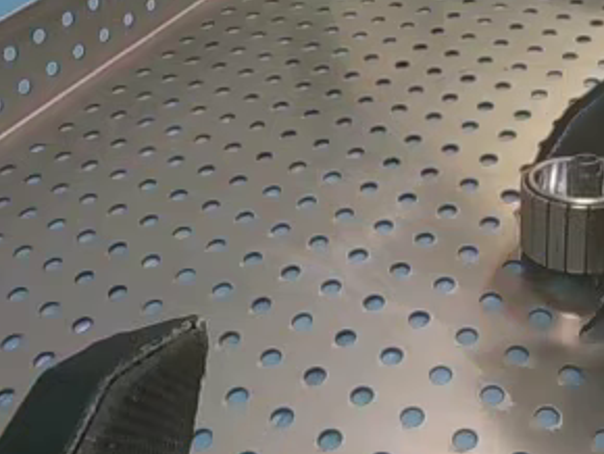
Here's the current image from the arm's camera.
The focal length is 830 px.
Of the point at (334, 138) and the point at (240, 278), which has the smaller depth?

point at (240, 278)

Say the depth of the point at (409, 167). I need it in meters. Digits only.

0.285

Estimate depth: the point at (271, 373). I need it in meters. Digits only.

0.228

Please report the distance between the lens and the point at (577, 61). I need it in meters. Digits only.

0.319

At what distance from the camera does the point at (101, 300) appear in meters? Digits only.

0.263

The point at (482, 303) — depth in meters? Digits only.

0.234

